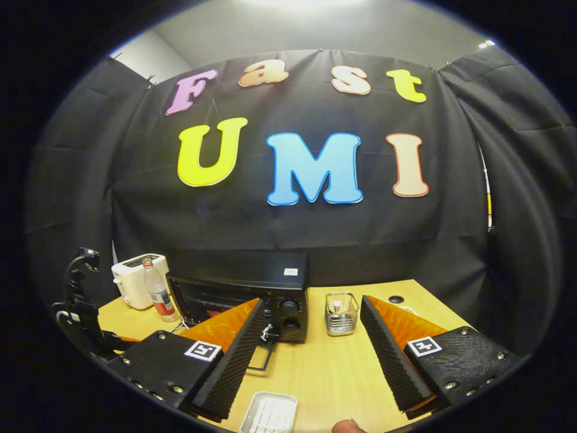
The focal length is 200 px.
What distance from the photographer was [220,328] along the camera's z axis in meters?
0.094

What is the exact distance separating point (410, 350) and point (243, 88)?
986 mm

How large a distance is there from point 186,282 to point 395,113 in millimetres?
957

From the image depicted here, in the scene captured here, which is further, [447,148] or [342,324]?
[447,148]

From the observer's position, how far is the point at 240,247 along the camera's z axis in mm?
715

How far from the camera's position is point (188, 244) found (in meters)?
0.743

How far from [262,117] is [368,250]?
70.3cm

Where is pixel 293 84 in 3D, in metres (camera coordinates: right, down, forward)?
(-0.001, -0.641, 0.645)

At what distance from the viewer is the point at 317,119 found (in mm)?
641

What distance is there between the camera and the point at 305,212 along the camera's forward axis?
67.3cm

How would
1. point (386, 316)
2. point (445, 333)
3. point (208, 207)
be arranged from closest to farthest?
point (445, 333) < point (386, 316) < point (208, 207)

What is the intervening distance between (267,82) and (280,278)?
867 mm

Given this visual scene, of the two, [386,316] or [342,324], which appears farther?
[342,324]

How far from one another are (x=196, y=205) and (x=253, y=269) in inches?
17.75

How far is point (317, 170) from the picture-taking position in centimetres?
65.0

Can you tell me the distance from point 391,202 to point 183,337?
71.2 cm

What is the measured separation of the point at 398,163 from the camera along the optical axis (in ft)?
2.004

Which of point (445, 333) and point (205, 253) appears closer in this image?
point (445, 333)

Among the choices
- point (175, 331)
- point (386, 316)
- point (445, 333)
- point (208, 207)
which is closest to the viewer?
point (445, 333)

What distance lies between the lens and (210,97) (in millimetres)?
692

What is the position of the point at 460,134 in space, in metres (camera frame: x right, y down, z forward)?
(0.758, -0.438, 0.531)

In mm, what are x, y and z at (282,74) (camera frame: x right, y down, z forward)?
(-53, -725, 648)

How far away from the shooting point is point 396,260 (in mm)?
631
